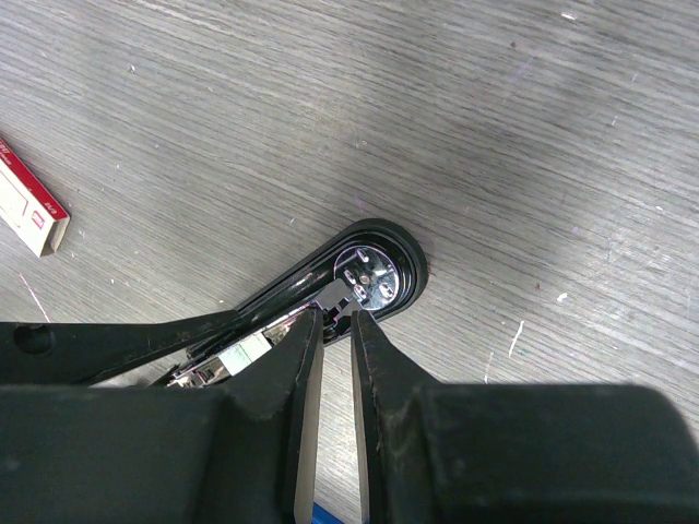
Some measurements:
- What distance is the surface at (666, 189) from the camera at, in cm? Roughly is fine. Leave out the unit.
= 13
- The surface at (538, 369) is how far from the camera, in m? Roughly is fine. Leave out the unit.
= 0.17
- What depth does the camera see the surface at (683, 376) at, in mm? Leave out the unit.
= 149
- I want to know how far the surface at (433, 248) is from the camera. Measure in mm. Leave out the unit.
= 170
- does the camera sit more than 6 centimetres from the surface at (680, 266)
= Yes
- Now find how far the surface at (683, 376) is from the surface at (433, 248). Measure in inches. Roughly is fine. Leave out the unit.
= 4
